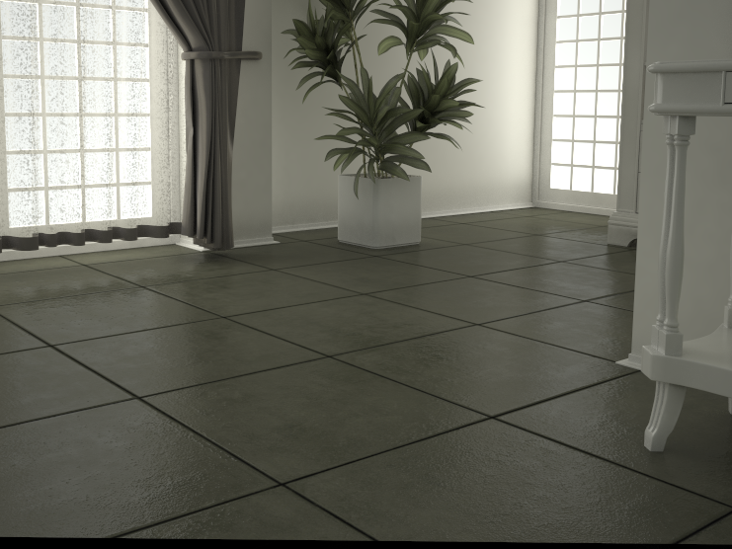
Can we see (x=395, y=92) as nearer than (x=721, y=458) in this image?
No

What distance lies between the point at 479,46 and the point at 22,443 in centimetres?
455

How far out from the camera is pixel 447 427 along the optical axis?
78.0 inches

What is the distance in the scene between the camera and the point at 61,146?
12.2ft

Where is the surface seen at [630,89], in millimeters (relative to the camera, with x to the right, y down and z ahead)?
(1360, -951, 4451)

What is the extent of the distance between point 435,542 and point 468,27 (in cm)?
452

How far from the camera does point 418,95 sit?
4387 millimetres

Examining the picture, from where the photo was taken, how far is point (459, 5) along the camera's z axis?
5.55m

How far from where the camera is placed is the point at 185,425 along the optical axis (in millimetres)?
1966

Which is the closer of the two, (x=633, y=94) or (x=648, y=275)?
(x=648, y=275)

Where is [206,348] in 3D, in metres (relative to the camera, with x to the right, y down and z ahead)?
(-0.47, 0.22, 2.58)

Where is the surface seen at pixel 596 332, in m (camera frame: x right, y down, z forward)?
(0.74, 0.18, 2.82)

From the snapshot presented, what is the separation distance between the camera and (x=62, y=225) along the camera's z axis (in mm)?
3774

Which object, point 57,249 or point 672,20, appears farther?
point 57,249

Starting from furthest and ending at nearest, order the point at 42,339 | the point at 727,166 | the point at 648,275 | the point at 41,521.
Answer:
the point at 42,339 > the point at 648,275 > the point at 727,166 > the point at 41,521

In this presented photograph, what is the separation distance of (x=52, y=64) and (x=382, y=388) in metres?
2.24

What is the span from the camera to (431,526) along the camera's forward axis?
1520mm

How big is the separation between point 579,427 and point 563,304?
1.26m

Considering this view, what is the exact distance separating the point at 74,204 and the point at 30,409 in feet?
6.06

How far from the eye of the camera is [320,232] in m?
4.92

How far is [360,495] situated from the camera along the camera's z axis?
163 cm

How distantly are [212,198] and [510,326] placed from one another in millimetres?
1620

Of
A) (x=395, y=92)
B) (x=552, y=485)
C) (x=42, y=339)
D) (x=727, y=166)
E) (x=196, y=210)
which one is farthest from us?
(x=395, y=92)
